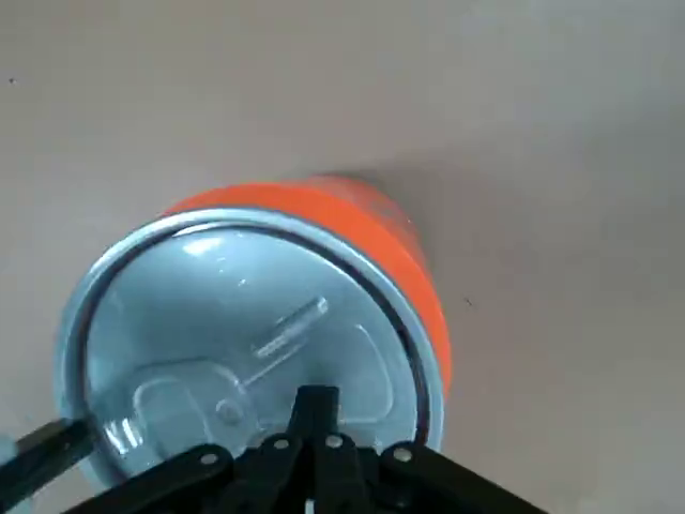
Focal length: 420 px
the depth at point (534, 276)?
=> That's 34.4 cm.
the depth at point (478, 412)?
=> That's 37.7 cm.
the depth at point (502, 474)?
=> That's 38.7 cm.
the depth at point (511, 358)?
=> That's 36.2 cm.
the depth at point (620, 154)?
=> That's 31.6 cm.
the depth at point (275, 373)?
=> That's 16.1 cm.
